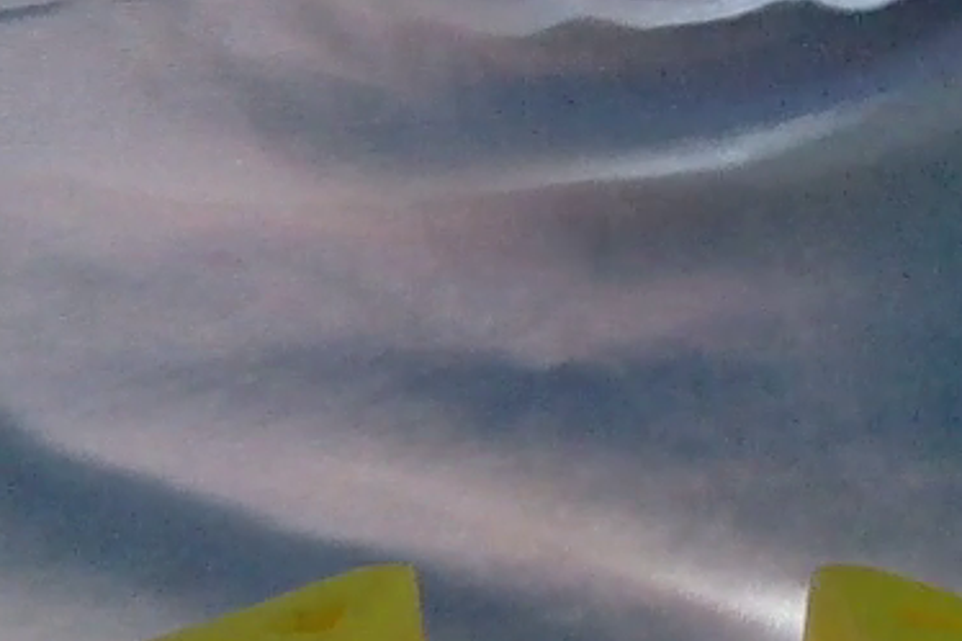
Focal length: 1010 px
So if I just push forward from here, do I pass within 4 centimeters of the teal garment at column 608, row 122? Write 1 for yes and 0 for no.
1

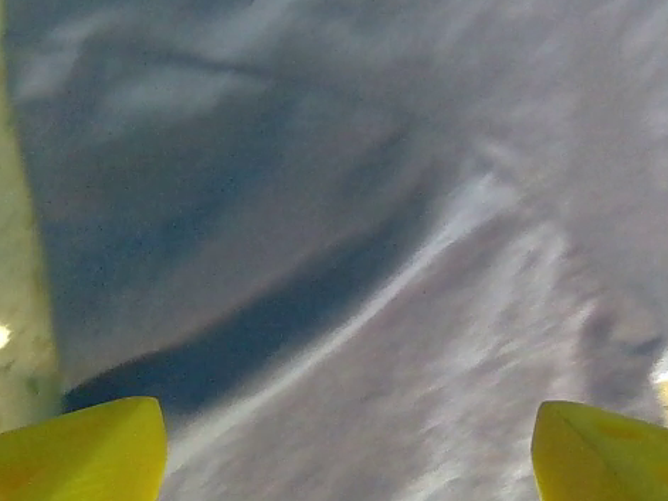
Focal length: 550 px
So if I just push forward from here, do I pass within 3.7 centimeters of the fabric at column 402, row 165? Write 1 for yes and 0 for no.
1

